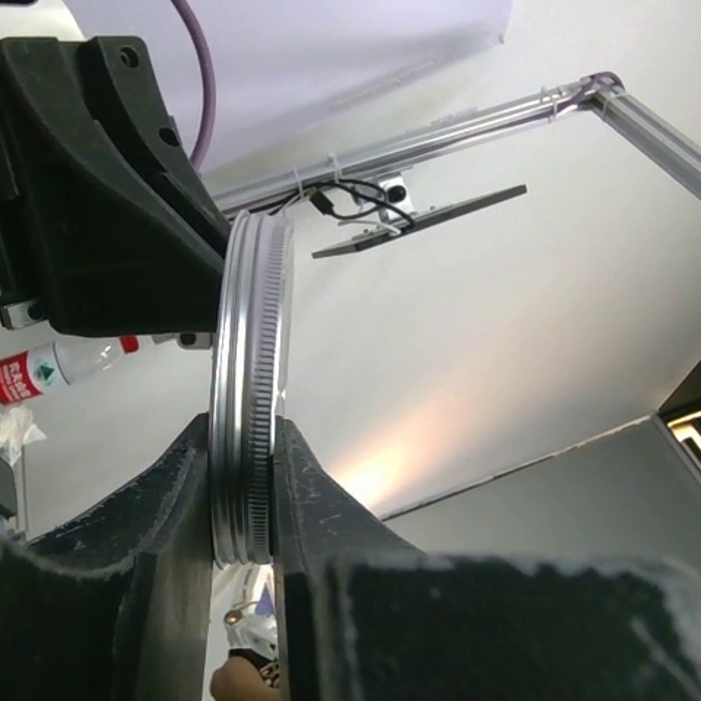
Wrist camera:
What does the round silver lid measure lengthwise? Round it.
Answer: around 0.07 meters
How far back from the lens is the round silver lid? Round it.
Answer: around 0.12 meters
